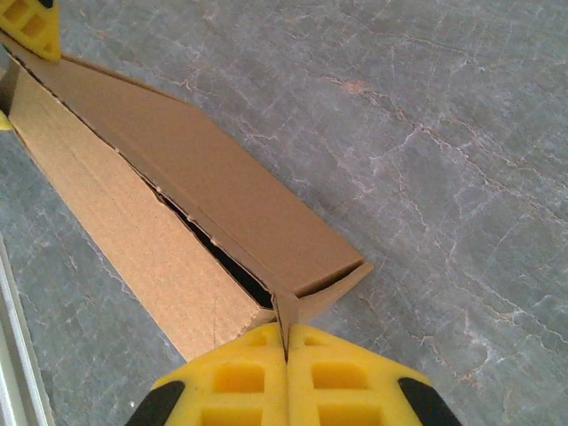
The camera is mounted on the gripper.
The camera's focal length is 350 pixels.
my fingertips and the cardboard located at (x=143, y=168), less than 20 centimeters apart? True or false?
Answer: True.
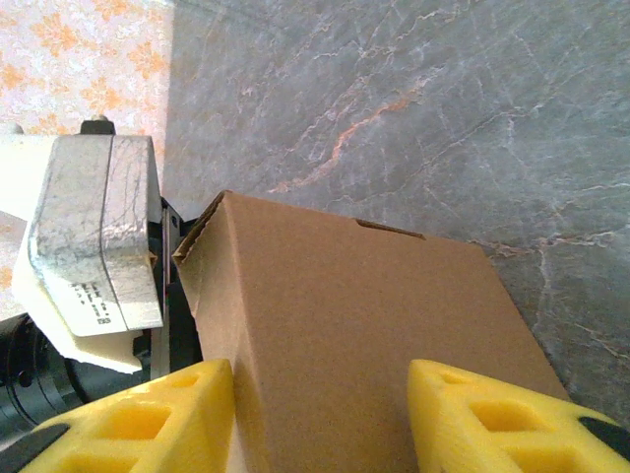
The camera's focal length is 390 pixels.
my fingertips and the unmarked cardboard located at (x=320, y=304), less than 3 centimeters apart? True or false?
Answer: True.
